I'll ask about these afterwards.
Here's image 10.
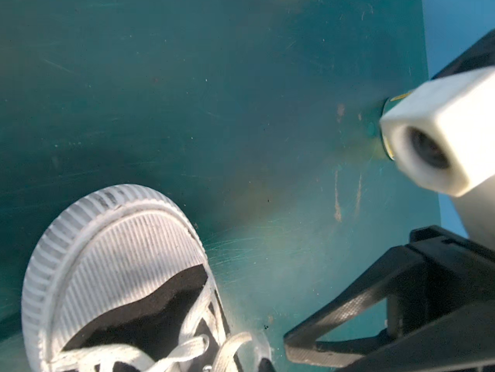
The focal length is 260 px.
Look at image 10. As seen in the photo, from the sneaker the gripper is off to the right.
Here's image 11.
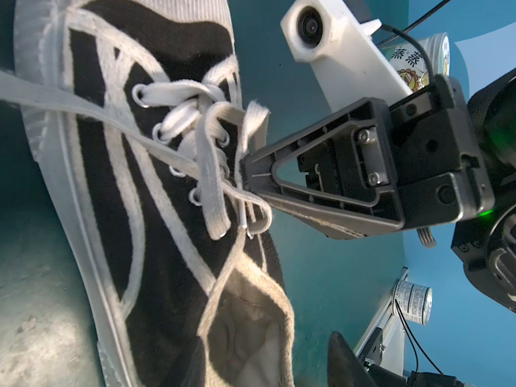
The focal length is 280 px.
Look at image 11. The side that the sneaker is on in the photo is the left.
